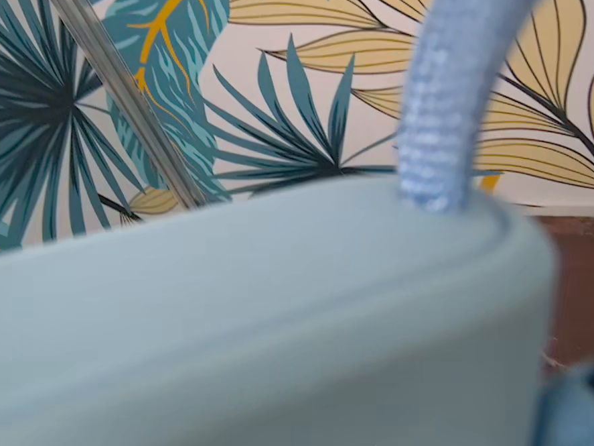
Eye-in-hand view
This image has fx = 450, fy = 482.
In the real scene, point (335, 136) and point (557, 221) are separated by 29.8 centimetres, point to point.
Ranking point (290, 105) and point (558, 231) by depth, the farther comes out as point (290, 105).
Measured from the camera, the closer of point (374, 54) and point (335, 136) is point (374, 54).
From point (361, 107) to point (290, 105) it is 10.4 centimetres.
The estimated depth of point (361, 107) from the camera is 60.9 centimetres.
